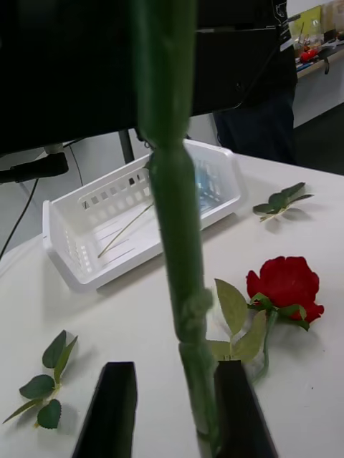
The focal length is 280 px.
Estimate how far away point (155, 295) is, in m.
0.445
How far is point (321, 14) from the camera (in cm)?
207.6
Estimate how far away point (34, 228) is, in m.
2.063
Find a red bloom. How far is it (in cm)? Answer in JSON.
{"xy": [283, 282], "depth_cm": 30.8}
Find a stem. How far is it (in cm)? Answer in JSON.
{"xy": [272, 317], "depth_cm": 31.3}
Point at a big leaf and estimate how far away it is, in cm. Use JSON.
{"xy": [234, 308], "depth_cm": 33.1}
